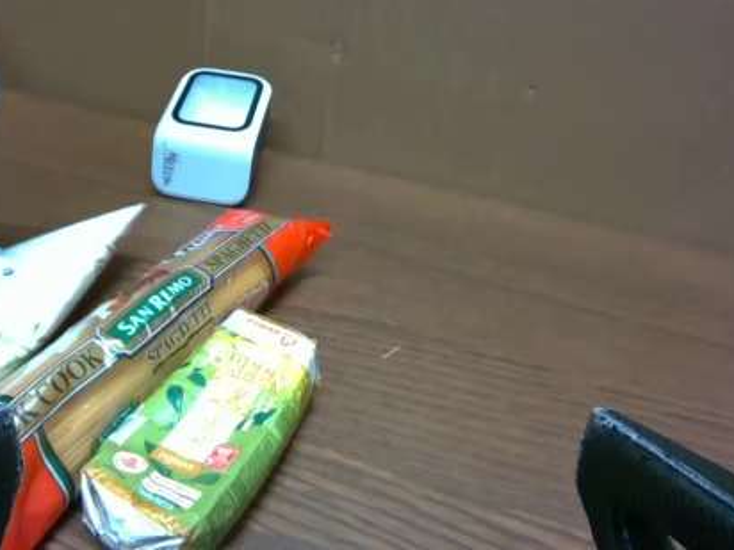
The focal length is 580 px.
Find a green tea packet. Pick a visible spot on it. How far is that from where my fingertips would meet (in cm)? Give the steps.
Where the fingertips would meet: at (295, 439), depth ≈ 9.5 cm
Green tea packet: at (180, 467), depth ≈ 24.7 cm
Ahead = object depth − fingertip depth = 24.7 − 9.5 = 15.2 cm
Right of the fingertips ≈ -4.9 cm
Down from the fingertips ≈ 6.8 cm
Total distance = √(ahead² + right² + down²) = √(15.2² + (-4.9)² + 6.8²) = 17.4 cm
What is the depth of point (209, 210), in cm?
50.8
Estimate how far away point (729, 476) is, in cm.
6.8
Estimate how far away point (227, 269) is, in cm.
34.8
